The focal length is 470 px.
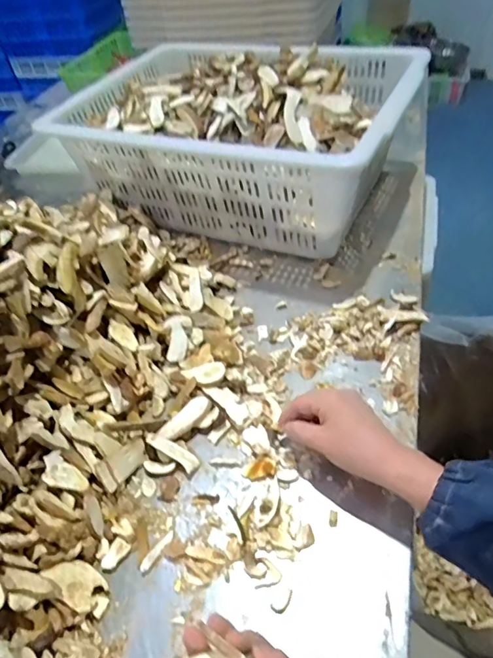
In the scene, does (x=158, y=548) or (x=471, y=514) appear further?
(x=158, y=548)

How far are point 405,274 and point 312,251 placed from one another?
140 millimetres

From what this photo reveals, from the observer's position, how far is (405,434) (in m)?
0.507

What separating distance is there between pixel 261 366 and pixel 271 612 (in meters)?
0.267

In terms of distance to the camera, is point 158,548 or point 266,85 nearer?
point 158,548

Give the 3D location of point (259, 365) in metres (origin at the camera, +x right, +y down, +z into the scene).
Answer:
(0.017, 0.046, 0.579)

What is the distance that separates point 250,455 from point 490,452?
27.32 inches

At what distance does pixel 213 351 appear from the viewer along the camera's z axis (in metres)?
0.596

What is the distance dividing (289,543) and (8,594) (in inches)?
9.46

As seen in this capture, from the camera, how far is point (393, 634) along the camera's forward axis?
1.250 ft

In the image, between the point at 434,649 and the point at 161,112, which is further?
the point at 161,112

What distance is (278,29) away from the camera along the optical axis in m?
0.988

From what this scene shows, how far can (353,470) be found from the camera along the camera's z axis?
423mm

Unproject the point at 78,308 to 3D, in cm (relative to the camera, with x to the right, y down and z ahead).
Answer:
(-19.2, -2.4, 53.4)

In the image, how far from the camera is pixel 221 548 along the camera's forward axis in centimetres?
43.4

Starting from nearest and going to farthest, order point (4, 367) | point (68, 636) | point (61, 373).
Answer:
point (68, 636) < point (4, 367) < point (61, 373)

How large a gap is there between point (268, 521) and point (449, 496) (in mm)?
166

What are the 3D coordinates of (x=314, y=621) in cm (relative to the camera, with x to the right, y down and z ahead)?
(5.7, 24.4, 38.8)

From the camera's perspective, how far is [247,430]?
51.6cm

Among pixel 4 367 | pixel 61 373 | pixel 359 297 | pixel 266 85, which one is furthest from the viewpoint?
pixel 266 85

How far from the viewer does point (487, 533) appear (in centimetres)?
35.3

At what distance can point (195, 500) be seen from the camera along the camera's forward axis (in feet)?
1.554

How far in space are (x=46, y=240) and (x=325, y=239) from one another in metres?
0.381
